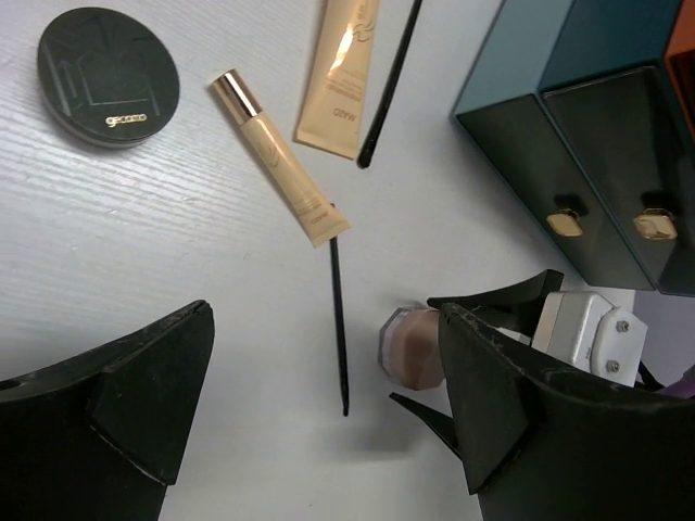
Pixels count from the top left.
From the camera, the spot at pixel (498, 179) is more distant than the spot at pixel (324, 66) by 14.6 centimeters.
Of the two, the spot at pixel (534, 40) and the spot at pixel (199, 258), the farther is the spot at pixel (534, 40).
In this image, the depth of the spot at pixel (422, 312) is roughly 34.6 centimeters.
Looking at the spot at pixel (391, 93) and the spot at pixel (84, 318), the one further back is the spot at pixel (391, 93).
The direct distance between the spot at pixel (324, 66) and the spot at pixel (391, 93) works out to 7.2 centimeters.
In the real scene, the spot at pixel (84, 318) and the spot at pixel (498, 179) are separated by 38.4 centimeters, point to point.
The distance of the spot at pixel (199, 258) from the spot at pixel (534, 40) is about 32.4 centimeters.
